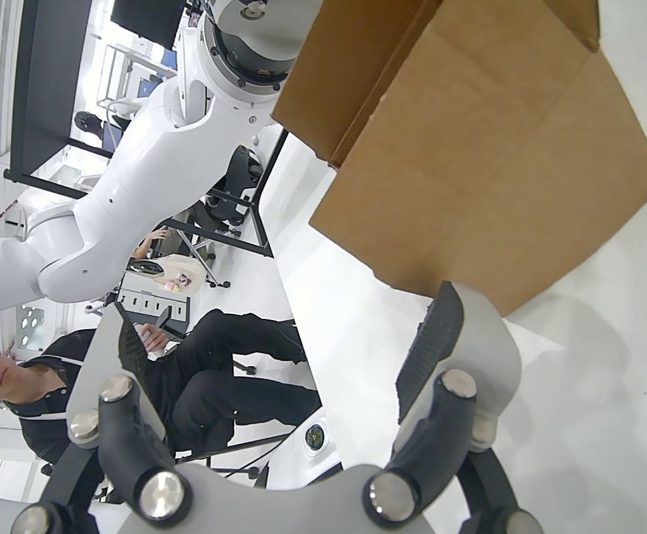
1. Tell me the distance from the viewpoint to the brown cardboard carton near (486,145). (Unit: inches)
3.9 in or so.
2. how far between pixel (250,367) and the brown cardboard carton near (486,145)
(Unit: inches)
Around 56.5 in.
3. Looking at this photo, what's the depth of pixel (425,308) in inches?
About 7.6 in from the camera.
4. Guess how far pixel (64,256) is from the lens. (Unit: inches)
Roughly 13.3 in from the viewpoint.
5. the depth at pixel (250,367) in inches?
It's roughly 54.5 in from the lens.
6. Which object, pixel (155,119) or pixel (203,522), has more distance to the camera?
Pixel (155,119) is farther.
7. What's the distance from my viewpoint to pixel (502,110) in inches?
Roughly 3.6 in.
